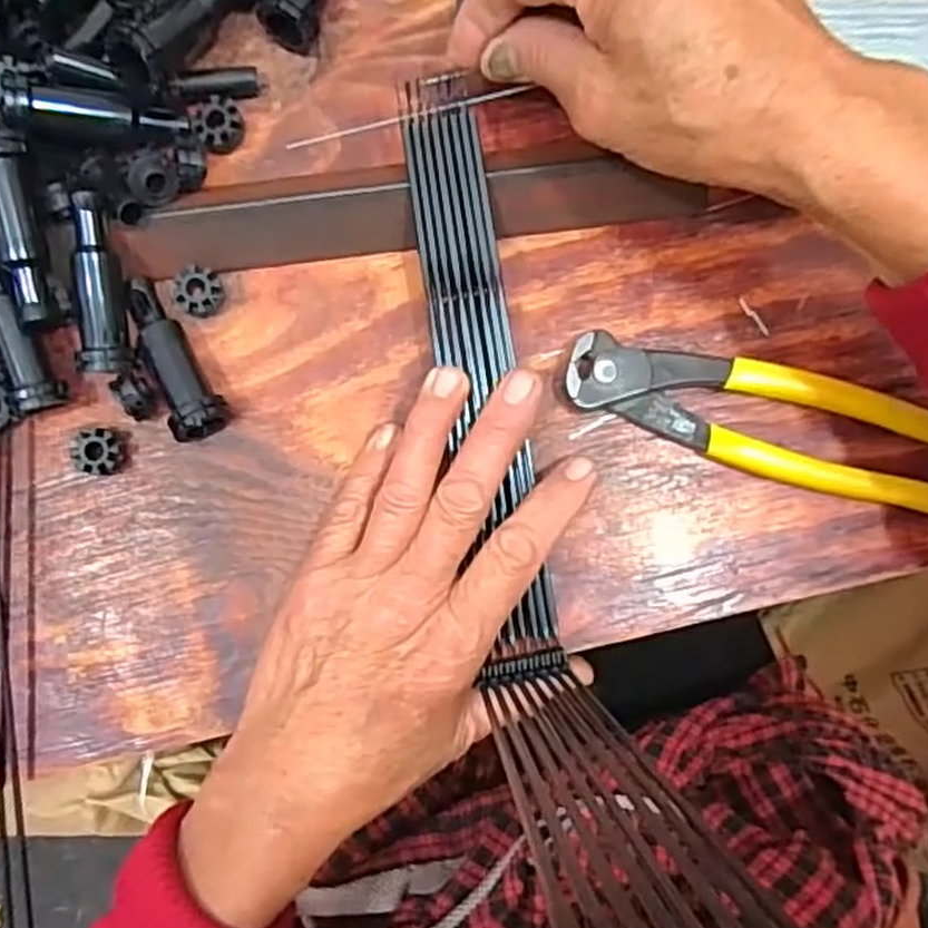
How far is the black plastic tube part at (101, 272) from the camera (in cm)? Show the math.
Edge pixels: (90, 191), (106, 374)
Physical size: about 7.0 cm
Apparent size = sqrt((106 - 90)^2 + (374 - 191)^2) = 184 px
Focal length: about 810 px
Depth = focal length * physical size / apparent size = 810 * 7.0 / 184 = 30.8 cm
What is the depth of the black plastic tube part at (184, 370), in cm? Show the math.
Edge pixels: (131, 280), (209, 436)
Physical size: about 6.8 cm
Apparent size = sqrt((209 - 131)^2 + (436 - 280)^2) = 174 px
Depth = focal length * physical size / apparent size = 810 * 6.8 / 174 = 31.7 cm
